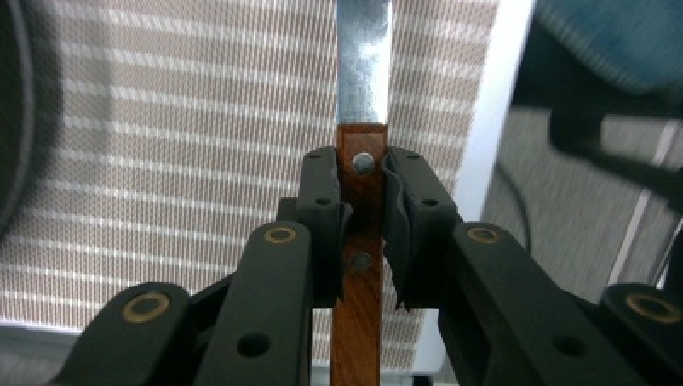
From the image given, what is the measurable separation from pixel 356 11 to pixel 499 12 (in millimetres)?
63

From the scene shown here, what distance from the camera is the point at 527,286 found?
62mm

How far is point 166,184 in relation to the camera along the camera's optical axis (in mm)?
143

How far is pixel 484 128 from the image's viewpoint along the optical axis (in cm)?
13.9

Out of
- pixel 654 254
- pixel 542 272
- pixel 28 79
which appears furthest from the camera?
pixel 654 254

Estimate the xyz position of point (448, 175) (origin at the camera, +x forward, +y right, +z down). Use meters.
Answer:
(0.143, 0.041, -0.007)

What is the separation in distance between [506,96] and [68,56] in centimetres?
15.9

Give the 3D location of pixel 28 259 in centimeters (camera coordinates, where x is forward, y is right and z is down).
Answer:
(15.0, -13.0, 2.8)

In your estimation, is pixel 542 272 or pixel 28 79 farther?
pixel 28 79

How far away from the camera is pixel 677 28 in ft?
0.811

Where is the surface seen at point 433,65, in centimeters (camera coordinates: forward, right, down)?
(13.2, 3.3, -4.6)

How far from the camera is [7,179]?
5.00 inches

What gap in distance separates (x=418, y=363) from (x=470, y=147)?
96 millimetres

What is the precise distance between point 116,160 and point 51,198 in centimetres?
3.2

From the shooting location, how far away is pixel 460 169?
0.143 metres

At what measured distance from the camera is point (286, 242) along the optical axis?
7.3 centimetres

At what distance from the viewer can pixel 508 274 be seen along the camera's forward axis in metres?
0.065

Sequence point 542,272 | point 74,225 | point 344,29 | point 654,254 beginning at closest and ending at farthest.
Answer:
1. point 542,272
2. point 344,29
3. point 74,225
4. point 654,254

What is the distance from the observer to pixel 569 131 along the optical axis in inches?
18.03

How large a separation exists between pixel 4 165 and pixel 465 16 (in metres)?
0.169

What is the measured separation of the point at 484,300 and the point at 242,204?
10.6cm
